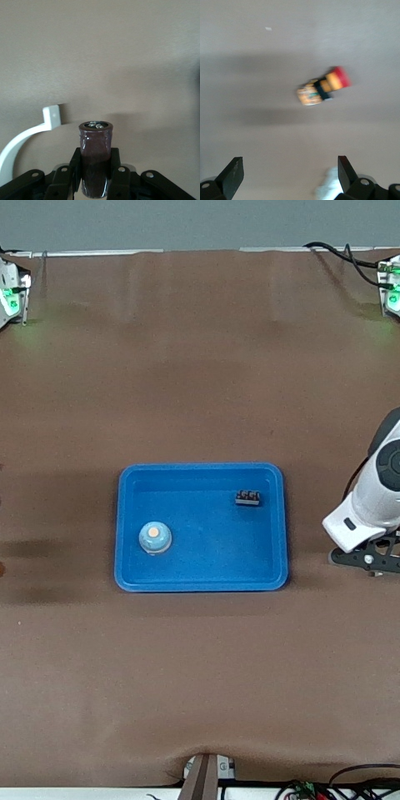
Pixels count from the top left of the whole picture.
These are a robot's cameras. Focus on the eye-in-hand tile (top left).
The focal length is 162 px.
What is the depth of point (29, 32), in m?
0.19
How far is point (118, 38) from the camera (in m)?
0.18
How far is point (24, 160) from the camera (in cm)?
20.8
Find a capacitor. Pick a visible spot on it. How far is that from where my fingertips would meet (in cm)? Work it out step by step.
Where the fingertips would meet: pixel (96, 162), depth: about 16.4 cm
Capacitor: pixel (95, 156), depth: about 13.5 cm
Ahead = object depth - fingertip depth = 13.5 - 16.4 = -2.9 cm
Right of the fingertips: about 0.1 cm
Down from the fingertips: about -1.6 cm
Straight-line distance = sqrt(ahead^2 + right^2 + down^2) = sqrt((-2.9)^2 + 0.1^2 + (-1.6)^2) = 3.3 cm
